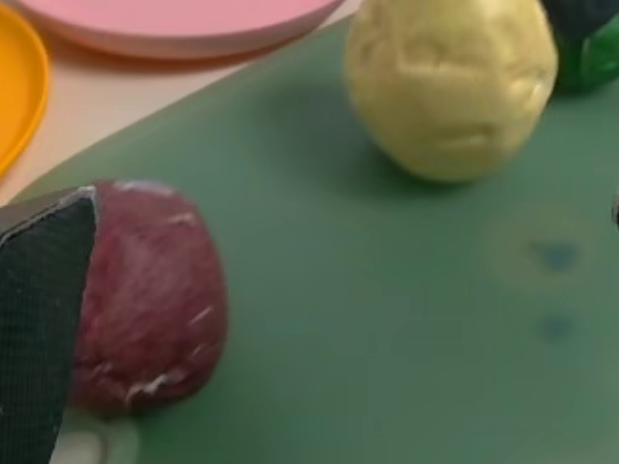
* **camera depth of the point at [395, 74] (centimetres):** 23.0
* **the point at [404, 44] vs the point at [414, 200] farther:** point at [414, 200]
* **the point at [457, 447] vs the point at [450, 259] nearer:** point at [457, 447]
